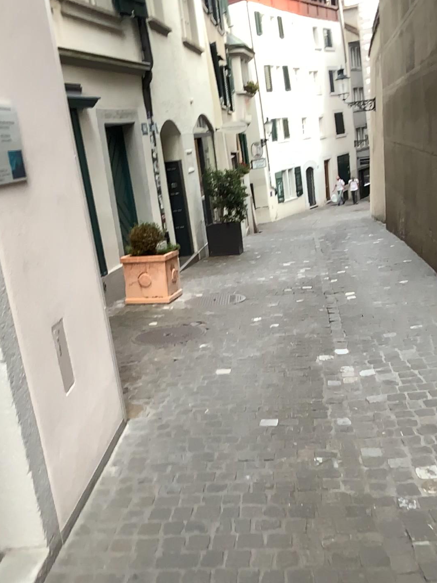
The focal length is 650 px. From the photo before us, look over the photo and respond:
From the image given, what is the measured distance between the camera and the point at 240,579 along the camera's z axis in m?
2.26

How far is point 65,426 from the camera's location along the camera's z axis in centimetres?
279

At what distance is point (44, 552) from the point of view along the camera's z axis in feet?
7.97

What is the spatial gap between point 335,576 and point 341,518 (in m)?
0.38

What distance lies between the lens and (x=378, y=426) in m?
3.46

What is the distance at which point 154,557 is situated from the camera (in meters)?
2.44

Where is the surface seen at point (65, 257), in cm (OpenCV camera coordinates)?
(-73, -16, 311)

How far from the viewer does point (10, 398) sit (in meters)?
2.31

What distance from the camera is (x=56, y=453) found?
2.67 m

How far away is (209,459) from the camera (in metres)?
3.23

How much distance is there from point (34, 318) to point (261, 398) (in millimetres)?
1815

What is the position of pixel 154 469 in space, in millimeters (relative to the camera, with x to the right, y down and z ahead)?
(-318, 882, 3199)

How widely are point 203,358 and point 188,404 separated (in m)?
0.95

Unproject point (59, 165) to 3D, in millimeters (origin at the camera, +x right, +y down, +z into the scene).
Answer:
(-780, -617, 3219)

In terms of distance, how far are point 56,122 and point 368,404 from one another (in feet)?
7.51

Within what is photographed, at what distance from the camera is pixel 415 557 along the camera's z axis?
2.30 metres
